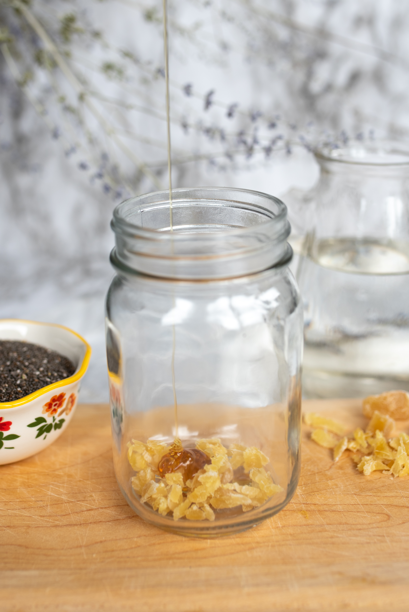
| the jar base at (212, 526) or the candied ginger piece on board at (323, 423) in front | the jar base |
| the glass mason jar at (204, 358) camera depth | 0.433 m |
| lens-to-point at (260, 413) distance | 0.449 m |
